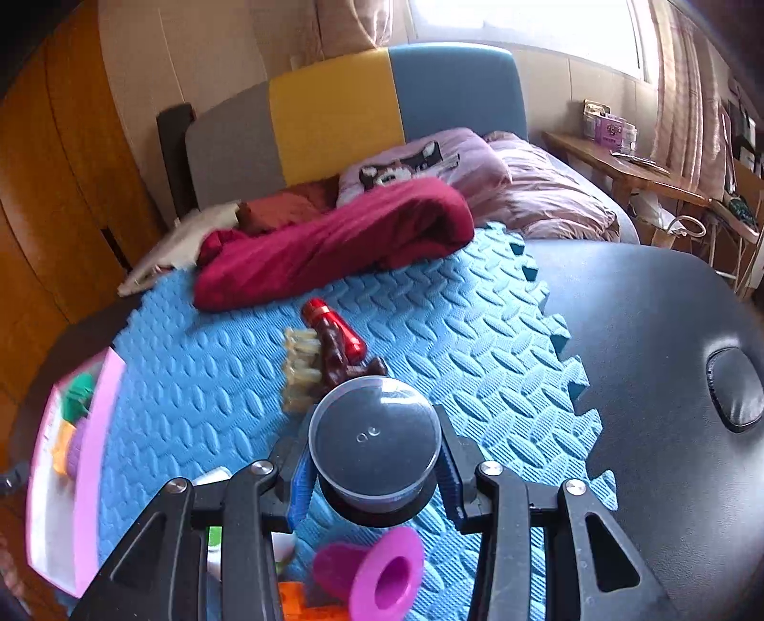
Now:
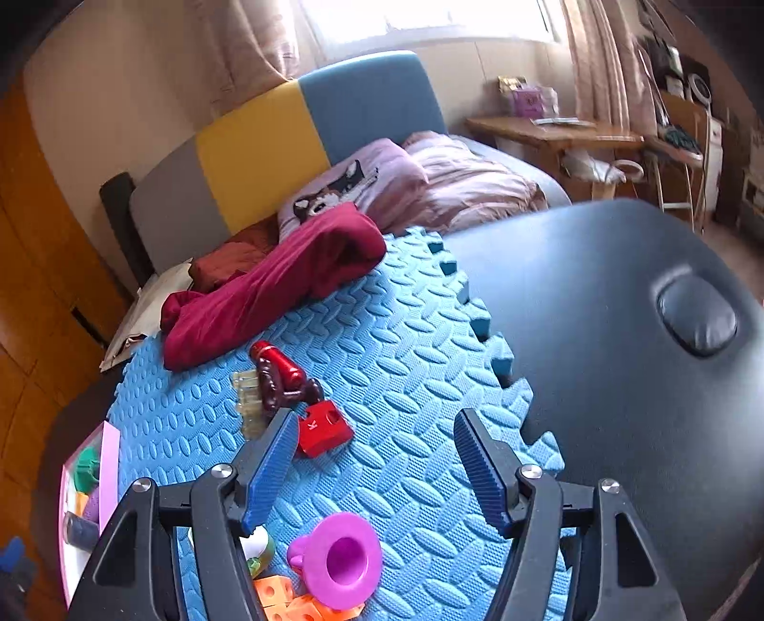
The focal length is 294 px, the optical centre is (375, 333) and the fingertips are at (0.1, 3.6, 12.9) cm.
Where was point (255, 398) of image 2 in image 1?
[306, 365]
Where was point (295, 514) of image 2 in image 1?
[326, 511]
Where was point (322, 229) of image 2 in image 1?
[413, 195]
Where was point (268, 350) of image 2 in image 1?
[327, 313]
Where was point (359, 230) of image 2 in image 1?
[454, 206]
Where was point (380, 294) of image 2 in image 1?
[458, 282]
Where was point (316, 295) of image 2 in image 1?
[387, 265]
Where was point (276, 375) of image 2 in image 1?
[341, 344]
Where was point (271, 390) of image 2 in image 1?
[336, 361]
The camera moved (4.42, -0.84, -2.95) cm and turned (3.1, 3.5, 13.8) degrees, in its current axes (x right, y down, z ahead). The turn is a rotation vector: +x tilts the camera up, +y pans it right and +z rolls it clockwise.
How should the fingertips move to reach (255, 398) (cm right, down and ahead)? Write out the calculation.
Same point in image 1: (306, 365)
Lens distortion: too large to triangulate
Estimated depth ≈ 18.6 cm
Right of the camera ≈ -8.2 cm
Down from the camera ≈ 4.4 cm
Offset = (right, down, depth) - fingertips = (-8.2, 4.4, 18.6) - (0.1, 3.6, 12.9) = (-8.3, 0.8, 5.7) cm
Between the fingers? no
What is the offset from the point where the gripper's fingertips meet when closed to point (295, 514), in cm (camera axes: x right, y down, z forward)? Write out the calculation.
Same point in image 1: (326, 511)
Lens distortion: too large to triangulate
Estimated depth ≈ 17.1 cm
Right of the camera ≈ -5.6 cm
Down from the camera ≈ 12.6 cm
Offset = (right, down, depth) - fingertips = (-5.6, 12.6, 17.1) - (0.1, 3.6, 12.9) = (-5.7, 9.0, 4.2) cm
Between the fingers? no
